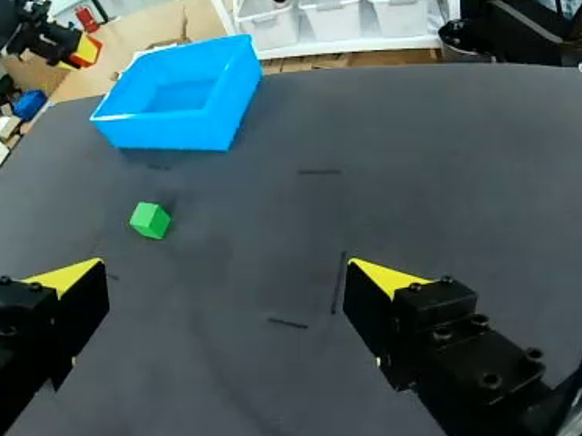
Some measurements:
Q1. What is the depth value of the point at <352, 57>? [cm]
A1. 149.7 cm

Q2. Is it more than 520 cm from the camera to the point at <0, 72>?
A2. no

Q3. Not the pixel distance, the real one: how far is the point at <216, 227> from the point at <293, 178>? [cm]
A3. 9.6 cm

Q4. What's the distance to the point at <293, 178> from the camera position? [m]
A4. 0.353 m

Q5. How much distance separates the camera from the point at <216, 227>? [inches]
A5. 13.6 in

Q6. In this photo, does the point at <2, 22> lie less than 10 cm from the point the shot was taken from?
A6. no

